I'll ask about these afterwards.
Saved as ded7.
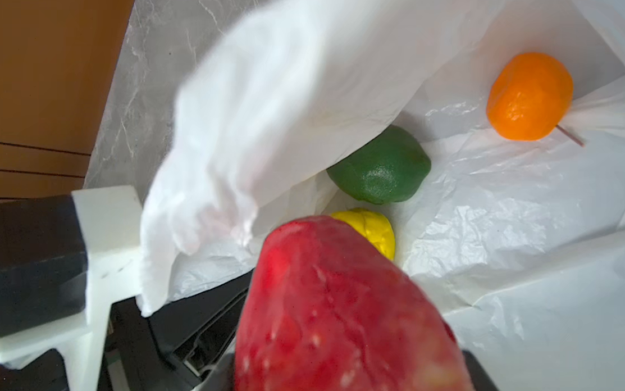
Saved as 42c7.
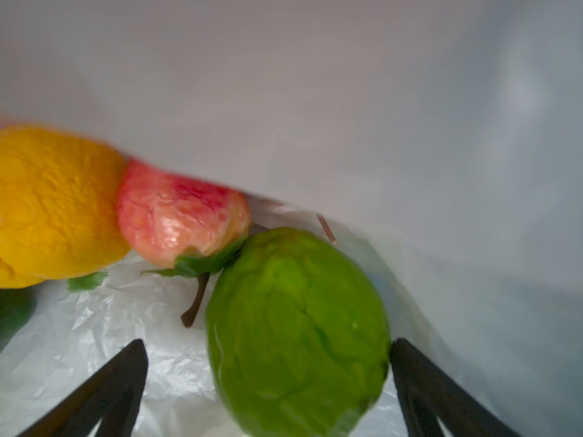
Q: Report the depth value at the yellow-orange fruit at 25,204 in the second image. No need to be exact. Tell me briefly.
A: It's 75 mm away.
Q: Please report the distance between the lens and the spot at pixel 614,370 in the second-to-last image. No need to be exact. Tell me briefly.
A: Maybe 249 mm.
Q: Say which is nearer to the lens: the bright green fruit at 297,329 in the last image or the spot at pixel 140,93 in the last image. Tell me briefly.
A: The bright green fruit at 297,329 in the last image is closer to the camera.
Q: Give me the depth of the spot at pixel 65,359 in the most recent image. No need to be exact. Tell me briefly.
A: It's roughly 120 mm from the lens.
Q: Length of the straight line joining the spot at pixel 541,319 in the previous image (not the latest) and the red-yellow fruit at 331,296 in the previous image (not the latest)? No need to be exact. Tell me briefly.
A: Around 260 mm.
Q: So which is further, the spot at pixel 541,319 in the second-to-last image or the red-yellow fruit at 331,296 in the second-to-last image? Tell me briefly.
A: The spot at pixel 541,319 in the second-to-last image is farther.
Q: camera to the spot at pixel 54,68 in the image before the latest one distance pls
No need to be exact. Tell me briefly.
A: Close to 568 mm.
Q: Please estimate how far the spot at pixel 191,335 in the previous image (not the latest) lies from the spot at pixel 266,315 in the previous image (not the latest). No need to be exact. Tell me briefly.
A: Just about 125 mm.
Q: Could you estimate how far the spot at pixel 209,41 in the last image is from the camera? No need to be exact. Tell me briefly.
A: Estimated at 144 mm.
